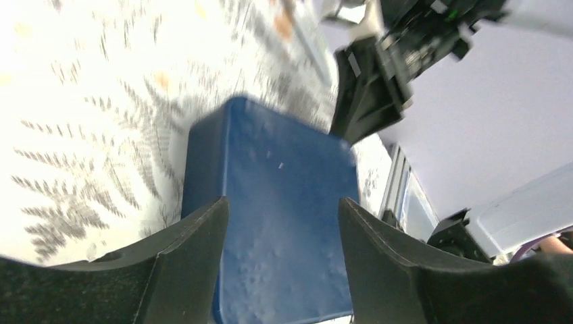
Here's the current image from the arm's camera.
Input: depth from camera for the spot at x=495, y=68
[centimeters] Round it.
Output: 52 cm.
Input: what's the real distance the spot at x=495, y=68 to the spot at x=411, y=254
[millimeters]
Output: 601 mm.
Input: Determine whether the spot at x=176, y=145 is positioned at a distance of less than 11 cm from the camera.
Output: No.
